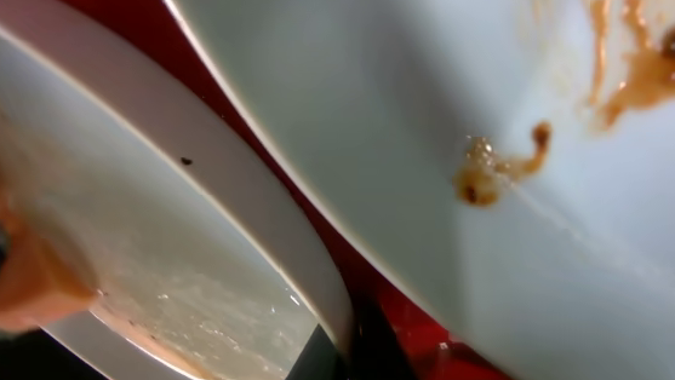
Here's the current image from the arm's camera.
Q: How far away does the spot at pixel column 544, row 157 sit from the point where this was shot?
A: 53 millimetres
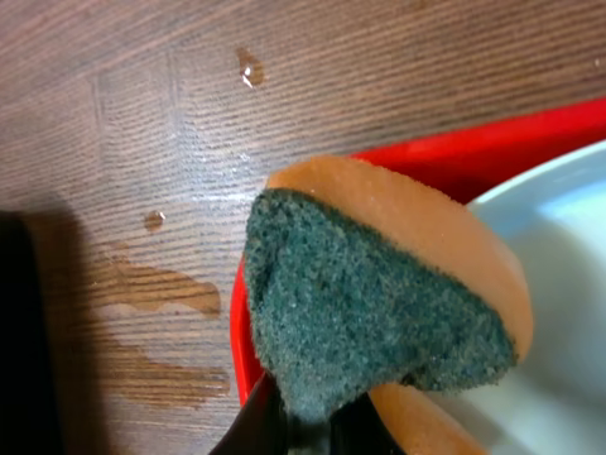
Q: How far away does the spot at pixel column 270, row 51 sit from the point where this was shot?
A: 128 millimetres
